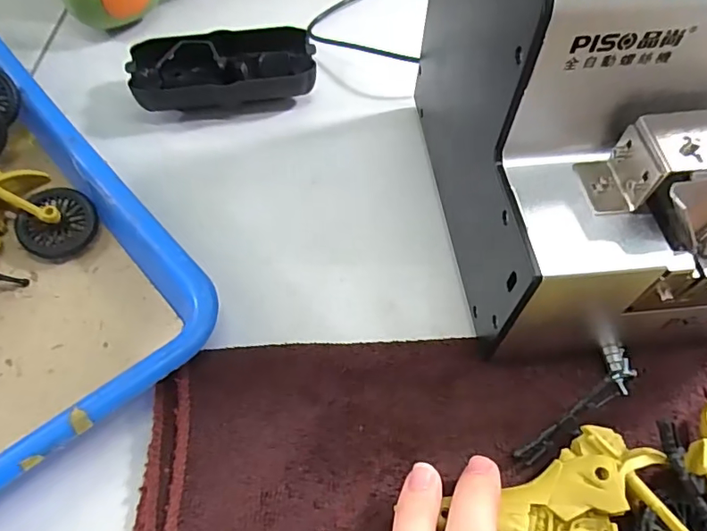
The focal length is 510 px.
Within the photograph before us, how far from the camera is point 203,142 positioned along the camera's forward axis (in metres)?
0.31

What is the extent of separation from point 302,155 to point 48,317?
0.16m

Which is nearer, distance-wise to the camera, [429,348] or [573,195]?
[573,195]

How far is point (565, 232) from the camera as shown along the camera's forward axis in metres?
0.18

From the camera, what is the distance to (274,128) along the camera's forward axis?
1.058ft

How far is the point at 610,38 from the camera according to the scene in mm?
159

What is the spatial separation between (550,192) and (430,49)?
14.1 centimetres

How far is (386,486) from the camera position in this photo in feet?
0.67

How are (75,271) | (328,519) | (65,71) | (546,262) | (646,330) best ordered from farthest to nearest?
(65,71)
(75,271)
(646,330)
(328,519)
(546,262)

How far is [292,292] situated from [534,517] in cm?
14.3

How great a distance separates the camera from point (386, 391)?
0.22 meters

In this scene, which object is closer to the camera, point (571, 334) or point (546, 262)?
point (546, 262)

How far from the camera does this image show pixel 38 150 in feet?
0.97

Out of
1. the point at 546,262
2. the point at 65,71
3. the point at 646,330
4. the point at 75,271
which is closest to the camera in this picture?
the point at 546,262

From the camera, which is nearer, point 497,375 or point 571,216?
point 571,216

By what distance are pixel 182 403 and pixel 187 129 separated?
0.18 m

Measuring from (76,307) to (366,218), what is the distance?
0.15m

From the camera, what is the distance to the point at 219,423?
0.706ft

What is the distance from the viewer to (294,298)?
0.25m

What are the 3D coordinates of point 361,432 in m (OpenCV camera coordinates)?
(0.004, 0.071, 0.216)

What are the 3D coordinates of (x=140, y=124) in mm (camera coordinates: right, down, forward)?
(-132, -87, 314)

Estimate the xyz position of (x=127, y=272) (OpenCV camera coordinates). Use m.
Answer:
(-0.114, 0.003, 0.254)

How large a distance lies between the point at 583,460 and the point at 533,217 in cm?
9.5
